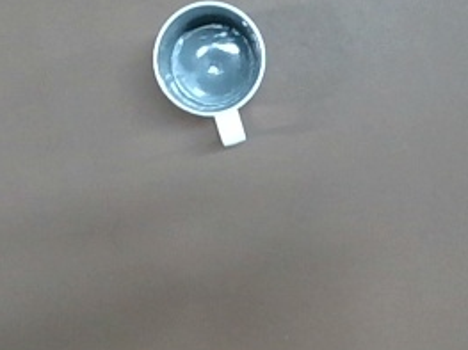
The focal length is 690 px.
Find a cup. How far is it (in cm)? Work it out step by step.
Pixel: (210, 47)
Edge pixels: (193, 112), (225, 3)
Size in pixels = √((225 − 193)² + (112 − 3)²) = 114 px
Physical size ≈ 9.2 cm
Depth = focal length × physical size ÷ size in pixels = 690 × 9.2 ÷ 114 = 55.7 cm
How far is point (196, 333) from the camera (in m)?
0.634
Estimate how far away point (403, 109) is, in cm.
59.8
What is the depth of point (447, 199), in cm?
60.9
